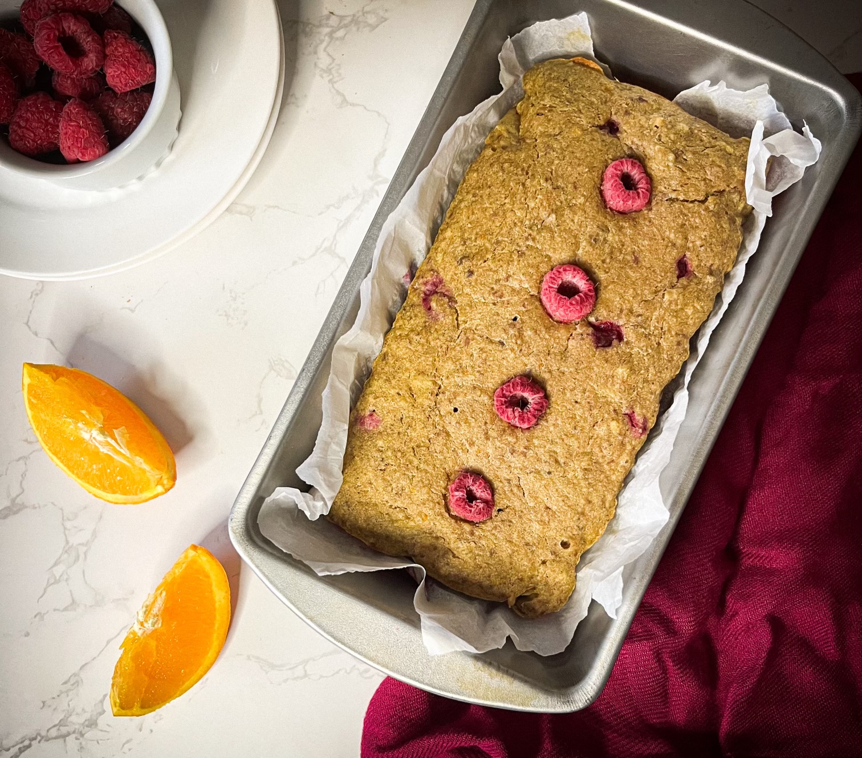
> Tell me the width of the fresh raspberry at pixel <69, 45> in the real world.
Roughly 0.019 m.
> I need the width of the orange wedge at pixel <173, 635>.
Roughly 0.034 m.
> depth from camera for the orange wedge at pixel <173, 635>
Roughly 0.404 m.
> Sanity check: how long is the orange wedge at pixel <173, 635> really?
Roughly 0.069 m.
